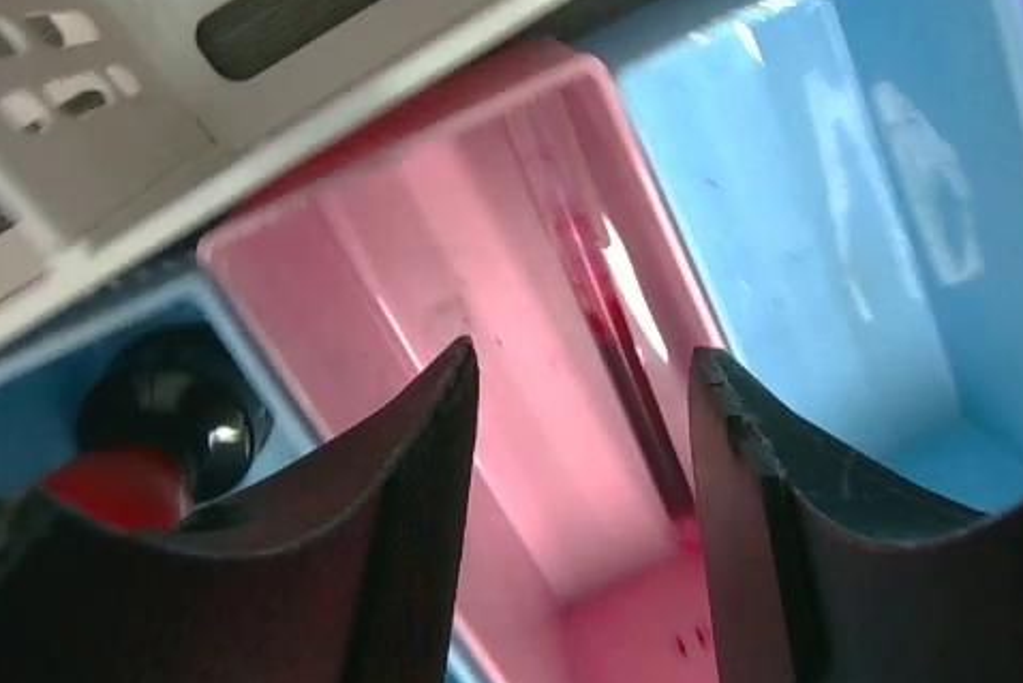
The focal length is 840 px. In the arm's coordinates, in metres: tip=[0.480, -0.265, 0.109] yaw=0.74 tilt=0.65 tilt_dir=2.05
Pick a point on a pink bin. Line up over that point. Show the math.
Pink bin: pixel (486, 213)
Spot straight below the gripper: (540, 252)
Error right in the picture ≈ -0.013 m
Error up in the picture ≈ 0.011 m
Picture right, in the arm's axes = (cos(yaw), sin(yaw)) = (cos(0.74), sin(0.74)) = (0.738, 0.674)
Picture up, in the arm's axes = (-sin(yaw), cos(yaw)) = (-0.674, 0.738)
Move = error right × picture right + error up × picture up = -0.013 × (0.738, 0.674) + 0.011 × (-0.674, 0.738) = (-0.017, -0.001) m
Target = tip + move = (0.480, -0.265) + (-0.017, -0.001) = (0.463, -0.266) m
Distance to move = √((-0.017)² + (-0.001)²) = 0.017 m
Already lined up (within 0.02 m)? 0.017 < 0.02, so yes
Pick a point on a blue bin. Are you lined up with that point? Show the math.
Blue bin: pixel (1, 422)
Spot straight below the gripper: (540, 252)
Error right in the picture ≈ -0.112 m
Error up in the picture ≈ -0.019 m
Picture right, in the arm's axes = (cos(yaw), sin(yaw)) = (cos(0.74), sin(0.74)) = (0.738, 0.674)
Picture up, in the arm's axes = (-sin(yaw), cos(yaw)) = (-0.674, 0.738)
Move = error right × picture right + error up × picture up = -0.112 × (0.738, 0.674) + (-0.019) × (-0.674, 0.738) = (-0.070, -0.090) m
Target = tip + move = (0.480, -0.265) + (-0.070, -0.090) = (0.410, -0.355) m
Distance to move = √((-0.070)² + (-0.090)²) = 0.114 m
Lined up (within 0.02 m)? 0.114 ≥ 0.02, so no
